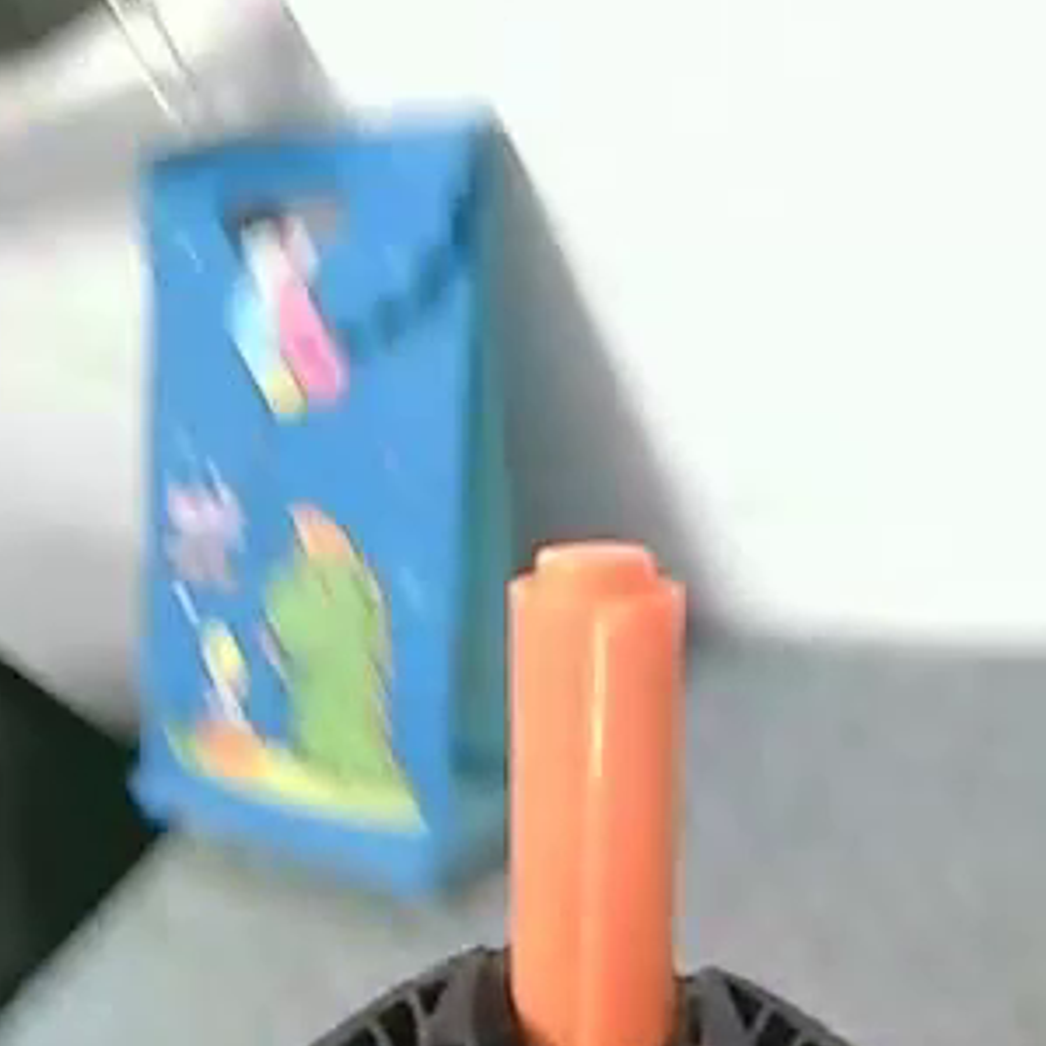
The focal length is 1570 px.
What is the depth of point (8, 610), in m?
1.079
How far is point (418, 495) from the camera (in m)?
0.562
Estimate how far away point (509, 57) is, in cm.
51.2
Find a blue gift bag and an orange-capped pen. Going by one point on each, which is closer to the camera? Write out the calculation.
Blue gift bag: pixel (327, 610), depth ~ 60.1 cm
Orange-capped pen: pixel (596, 624), depth ~ 10.4 cm
Depths: 10.4 < 60.1
Closer: orange-capped pen
